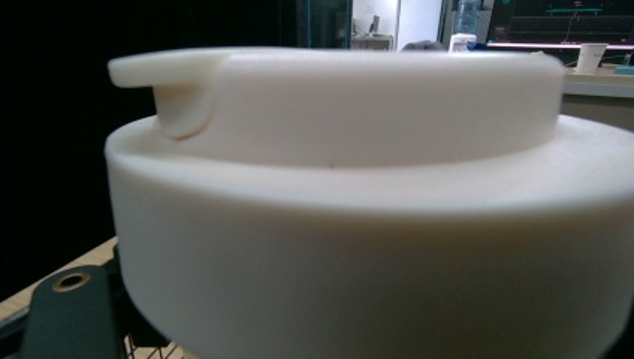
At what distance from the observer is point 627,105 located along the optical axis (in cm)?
106.7

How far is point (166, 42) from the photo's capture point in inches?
45.72

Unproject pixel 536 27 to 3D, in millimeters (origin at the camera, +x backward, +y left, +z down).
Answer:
(-1399, -953, -658)

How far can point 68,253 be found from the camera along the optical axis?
38.92 inches

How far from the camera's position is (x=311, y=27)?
51.68 inches

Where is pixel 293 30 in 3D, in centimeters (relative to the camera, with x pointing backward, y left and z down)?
(-116.3, 8.1, -53.3)

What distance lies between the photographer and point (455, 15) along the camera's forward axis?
3879 mm

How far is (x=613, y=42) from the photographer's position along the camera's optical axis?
4.371ft

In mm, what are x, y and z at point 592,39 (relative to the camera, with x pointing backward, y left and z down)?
(-1350, -1155, -583)

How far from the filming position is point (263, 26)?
3.670 ft

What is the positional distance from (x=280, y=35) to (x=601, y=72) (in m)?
1.139

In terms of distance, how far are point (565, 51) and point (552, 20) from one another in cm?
14.5

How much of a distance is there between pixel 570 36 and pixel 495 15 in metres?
0.312

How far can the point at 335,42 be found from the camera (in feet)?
5.248

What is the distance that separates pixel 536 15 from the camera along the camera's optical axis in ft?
4.552
